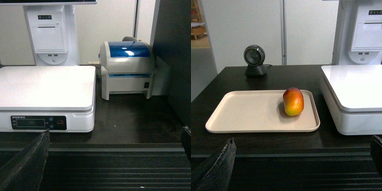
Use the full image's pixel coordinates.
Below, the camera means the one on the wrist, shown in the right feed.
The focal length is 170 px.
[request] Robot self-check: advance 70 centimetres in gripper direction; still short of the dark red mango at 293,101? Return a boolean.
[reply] False
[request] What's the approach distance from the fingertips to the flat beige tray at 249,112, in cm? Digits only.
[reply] 34.3
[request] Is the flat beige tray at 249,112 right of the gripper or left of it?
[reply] left
